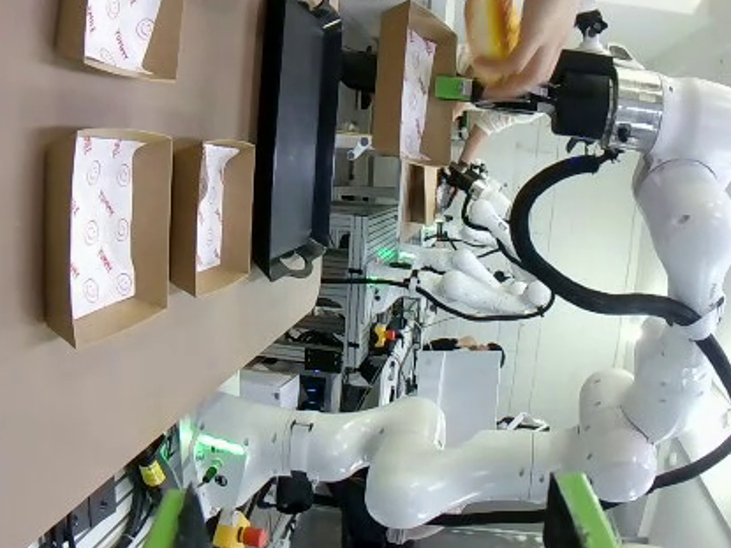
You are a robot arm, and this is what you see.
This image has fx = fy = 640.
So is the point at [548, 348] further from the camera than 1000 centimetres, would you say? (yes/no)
No.
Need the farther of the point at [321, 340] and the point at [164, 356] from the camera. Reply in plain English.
The point at [321, 340] is further away.
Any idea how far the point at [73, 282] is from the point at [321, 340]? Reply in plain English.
That's roughly 231.8 centimetres.
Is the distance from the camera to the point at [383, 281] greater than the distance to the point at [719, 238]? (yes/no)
Yes.
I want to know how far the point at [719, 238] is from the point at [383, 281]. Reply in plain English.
roughly 198.4 centimetres
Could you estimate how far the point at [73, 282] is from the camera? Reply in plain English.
Maybe 38.7 centimetres.
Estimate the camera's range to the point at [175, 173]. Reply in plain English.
It's 56.1 centimetres away.
